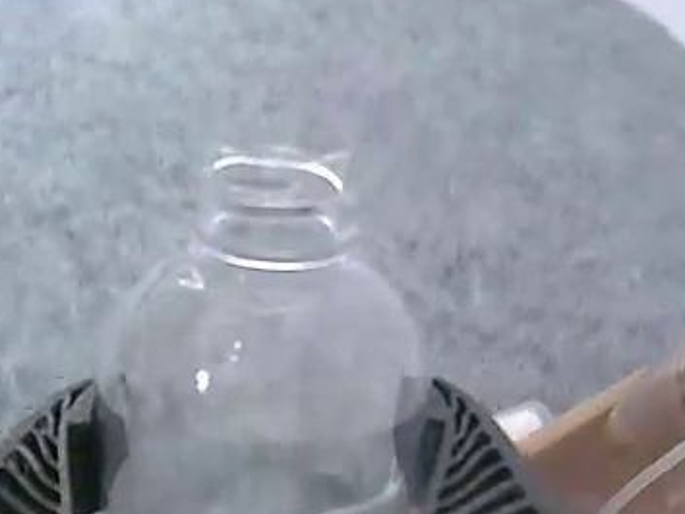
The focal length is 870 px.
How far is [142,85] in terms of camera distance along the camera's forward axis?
15.06 inches

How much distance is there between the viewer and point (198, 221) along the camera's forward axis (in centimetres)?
34.2

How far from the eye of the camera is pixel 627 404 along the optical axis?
0.23 meters

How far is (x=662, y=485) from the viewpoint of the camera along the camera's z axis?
234mm

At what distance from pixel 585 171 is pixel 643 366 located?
0.375 feet

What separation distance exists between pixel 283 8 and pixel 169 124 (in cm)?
11.7

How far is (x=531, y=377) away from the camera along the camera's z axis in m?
0.35

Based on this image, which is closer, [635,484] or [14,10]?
[635,484]

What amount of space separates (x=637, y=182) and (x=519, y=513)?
381mm

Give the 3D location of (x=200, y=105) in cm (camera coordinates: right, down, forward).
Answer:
(-6.4, -6.8, 38.6)

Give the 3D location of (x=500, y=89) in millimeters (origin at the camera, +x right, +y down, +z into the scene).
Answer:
(83, -89, 464)

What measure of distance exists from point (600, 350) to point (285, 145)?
16.0cm

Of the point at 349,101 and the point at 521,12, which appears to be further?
the point at 521,12

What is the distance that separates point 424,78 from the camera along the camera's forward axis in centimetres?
45.0

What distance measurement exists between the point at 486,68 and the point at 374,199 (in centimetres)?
13.4

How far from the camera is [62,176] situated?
33.6 cm

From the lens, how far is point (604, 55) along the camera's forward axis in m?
0.52

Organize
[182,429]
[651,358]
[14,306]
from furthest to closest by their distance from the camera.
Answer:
1. [651,358]
2. [14,306]
3. [182,429]

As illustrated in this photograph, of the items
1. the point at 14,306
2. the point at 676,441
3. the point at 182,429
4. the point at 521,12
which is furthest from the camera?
the point at 521,12

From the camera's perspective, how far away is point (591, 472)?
0.24 m

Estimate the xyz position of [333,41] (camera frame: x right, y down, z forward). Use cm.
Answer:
(-0.4, -11.2, 44.7)

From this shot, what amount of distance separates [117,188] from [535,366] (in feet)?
0.59

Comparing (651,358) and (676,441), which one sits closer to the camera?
(676,441)
